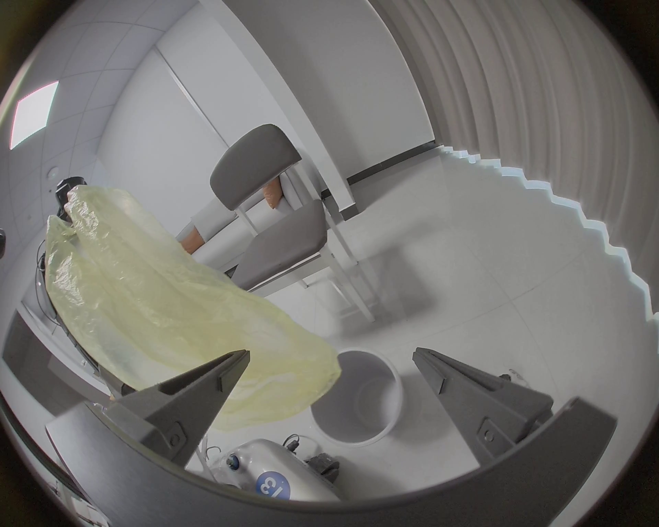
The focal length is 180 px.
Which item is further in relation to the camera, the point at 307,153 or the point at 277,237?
the point at 307,153

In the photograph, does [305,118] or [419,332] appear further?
[305,118]

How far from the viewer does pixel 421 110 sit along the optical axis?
1.323 m

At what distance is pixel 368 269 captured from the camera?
907 millimetres

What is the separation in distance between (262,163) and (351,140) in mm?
1386

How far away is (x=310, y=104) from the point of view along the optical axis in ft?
4.458

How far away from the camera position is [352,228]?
4.112ft

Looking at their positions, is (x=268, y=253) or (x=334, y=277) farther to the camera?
(x=334, y=277)

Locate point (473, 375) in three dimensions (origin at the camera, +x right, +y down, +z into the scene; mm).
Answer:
(58, 45, 51)

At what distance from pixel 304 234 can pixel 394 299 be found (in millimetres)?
462

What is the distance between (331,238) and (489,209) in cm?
102.5

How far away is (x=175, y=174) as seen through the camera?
1.700m

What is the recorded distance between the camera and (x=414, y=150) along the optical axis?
1601mm

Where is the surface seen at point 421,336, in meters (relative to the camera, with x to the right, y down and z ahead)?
(0.321, 0.251, 0.547)

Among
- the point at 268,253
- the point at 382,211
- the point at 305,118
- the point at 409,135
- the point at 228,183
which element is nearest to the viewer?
the point at 268,253

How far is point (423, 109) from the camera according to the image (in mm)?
1314

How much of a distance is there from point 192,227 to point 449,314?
111.20 inches

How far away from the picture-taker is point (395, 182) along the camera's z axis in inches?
56.29

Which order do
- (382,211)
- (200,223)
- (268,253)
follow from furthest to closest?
(200,223)
(382,211)
(268,253)

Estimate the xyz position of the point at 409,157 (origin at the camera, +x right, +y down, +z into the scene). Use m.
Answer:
(0.873, -1.157, 1.659)

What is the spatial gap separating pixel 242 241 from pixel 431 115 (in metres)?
2.181

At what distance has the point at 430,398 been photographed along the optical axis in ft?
1.322

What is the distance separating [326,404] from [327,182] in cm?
126.0
